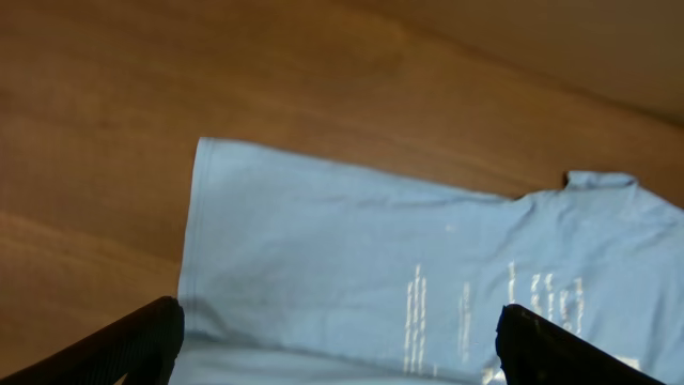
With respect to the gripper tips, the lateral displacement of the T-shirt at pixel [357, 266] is sixteen millimetres to the right.
